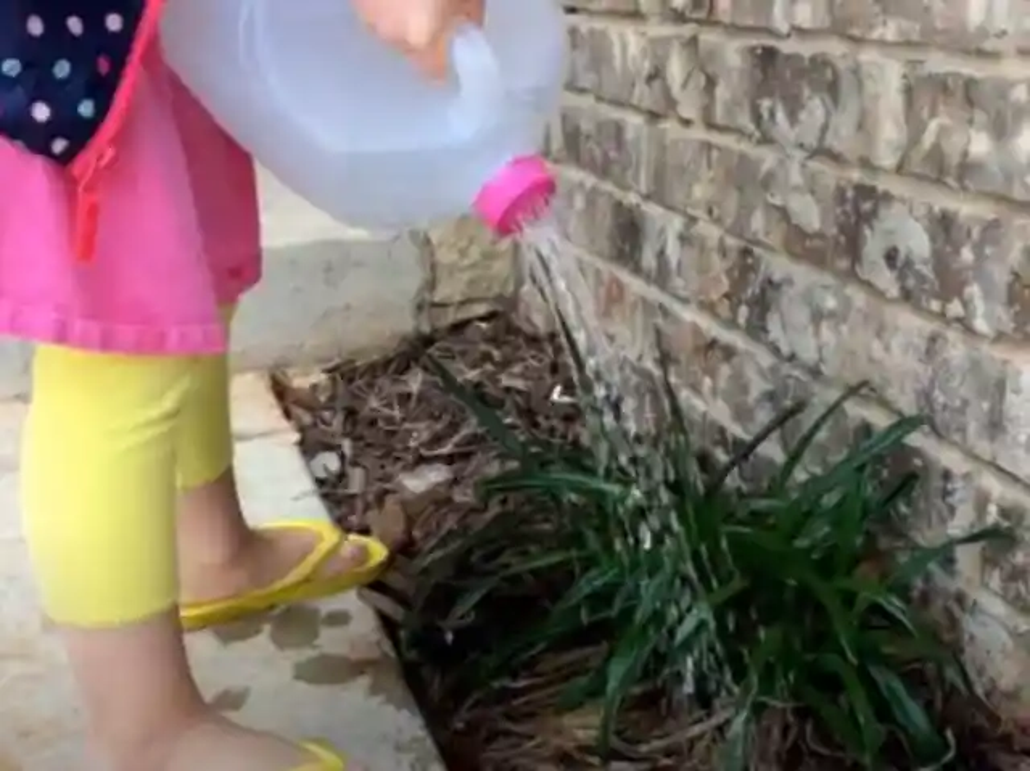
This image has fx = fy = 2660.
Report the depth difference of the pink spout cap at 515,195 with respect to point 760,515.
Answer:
-0.9 feet
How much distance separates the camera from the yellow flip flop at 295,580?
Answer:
5.6 feet
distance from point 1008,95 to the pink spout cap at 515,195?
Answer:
0.9 feet
